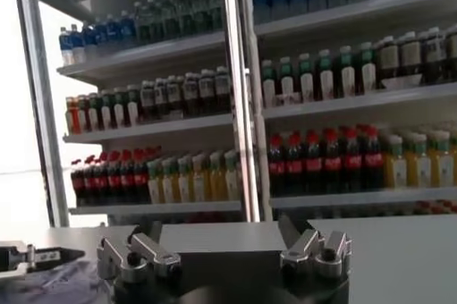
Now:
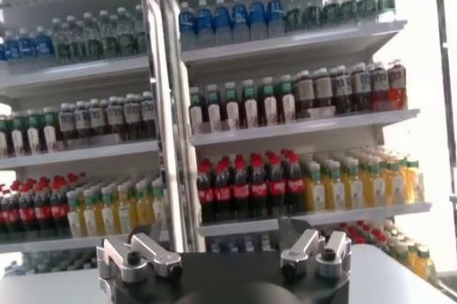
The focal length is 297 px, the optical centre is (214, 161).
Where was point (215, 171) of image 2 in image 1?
[286, 144]
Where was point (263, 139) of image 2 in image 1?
[339, 112]
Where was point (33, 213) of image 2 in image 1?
[119, 180]
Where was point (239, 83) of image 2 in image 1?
[314, 54]
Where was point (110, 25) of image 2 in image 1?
[186, 4]
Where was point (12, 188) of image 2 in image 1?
[101, 158]
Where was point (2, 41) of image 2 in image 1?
[92, 27]
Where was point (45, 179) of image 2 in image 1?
[127, 151]
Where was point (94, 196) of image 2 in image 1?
[171, 166]
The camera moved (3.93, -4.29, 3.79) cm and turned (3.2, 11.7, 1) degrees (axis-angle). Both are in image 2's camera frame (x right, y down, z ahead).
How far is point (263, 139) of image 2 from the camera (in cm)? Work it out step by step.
Match in image 1: (339, 112)
Lens distortion: small
With the camera's turn undone = (339, 112) rotated by (-3.2, -11.7, -1) degrees = (271, 130)
Shift in y = 130 - 139 = -9 px, too small to triangulate
Estimated depth ≈ 146.6 cm
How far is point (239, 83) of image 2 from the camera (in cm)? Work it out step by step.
Match in image 1: (314, 54)
Lens distortion: small
With the camera's turn undone = (314, 54) rotated by (-3.2, -11.7, -1) degrees = (247, 76)
Shift in x = 247 - 239 = 8 px, too small to triangulate
Estimated depth ≈ 119.9 cm
